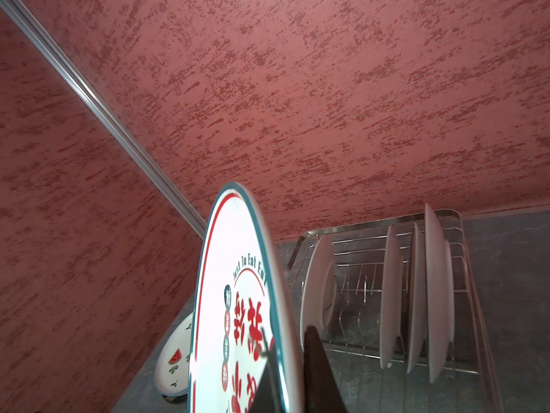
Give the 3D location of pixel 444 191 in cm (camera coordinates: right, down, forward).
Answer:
(35.0, -2.9, 48.3)

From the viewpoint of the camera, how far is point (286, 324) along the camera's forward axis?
7.2 centimetres

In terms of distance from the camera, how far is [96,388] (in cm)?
68.6

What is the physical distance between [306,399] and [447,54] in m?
0.462

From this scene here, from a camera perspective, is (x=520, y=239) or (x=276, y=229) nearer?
(x=520, y=239)

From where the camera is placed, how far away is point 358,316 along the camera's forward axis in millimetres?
457

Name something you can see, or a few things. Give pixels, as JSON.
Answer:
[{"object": "plates", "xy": [391, 292]}]

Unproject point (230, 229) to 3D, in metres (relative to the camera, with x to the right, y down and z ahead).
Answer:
(-0.030, 0.015, 0.175)

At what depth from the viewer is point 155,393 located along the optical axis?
2.009 feet

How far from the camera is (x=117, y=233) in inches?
30.47

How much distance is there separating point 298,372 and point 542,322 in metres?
0.429

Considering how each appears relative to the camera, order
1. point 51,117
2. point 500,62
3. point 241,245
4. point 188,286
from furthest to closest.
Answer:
point 188,286 → point 51,117 → point 500,62 → point 241,245

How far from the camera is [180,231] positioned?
36.26 inches

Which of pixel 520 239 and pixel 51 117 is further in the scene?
pixel 51 117

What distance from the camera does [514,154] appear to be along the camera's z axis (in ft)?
1.283

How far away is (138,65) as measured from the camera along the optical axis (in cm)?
62.2

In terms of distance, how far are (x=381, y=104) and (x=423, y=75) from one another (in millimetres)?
76

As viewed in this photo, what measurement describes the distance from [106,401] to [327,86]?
0.911 metres
